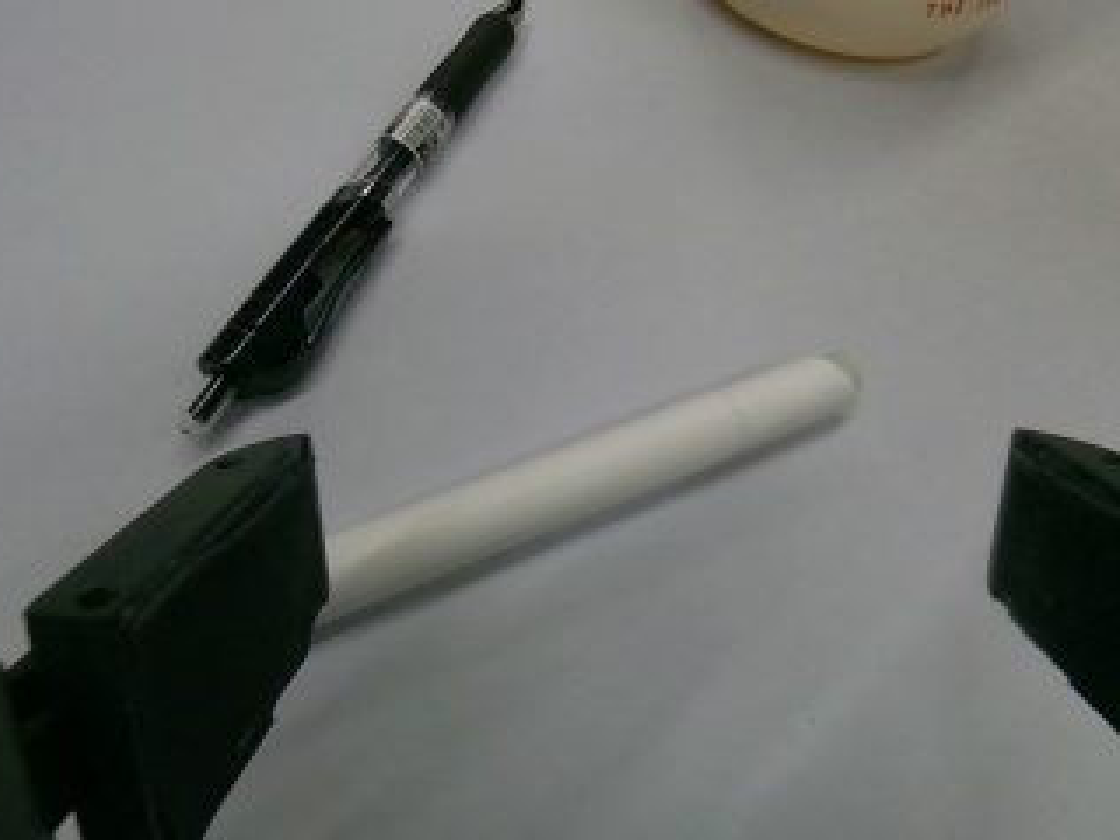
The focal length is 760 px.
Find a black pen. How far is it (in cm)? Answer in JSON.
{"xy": [253, 358], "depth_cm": 13.6}
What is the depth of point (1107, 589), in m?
0.07
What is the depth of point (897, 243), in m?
0.18
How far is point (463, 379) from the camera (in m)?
0.15
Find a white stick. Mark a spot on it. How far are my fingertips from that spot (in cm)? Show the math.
Where the fingertips would meet: at (643, 470), depth ≈ 11.4 cm
White stick: at (537, 498), depth ≈ 12.9 cm
Forward = object depth - fingertip depth = 12.9 - 11.4 = 1.5 cm
Right of the fingertips ≈ -1.7 cm
Down from the fingertips ≈ 0.6 cm
Straight-line distance = sqrt(forward^2 + right^2 + down^2) = sqrt(1.5^2 + (-1.7)^2 + 0.6^2) = 2.3 cm
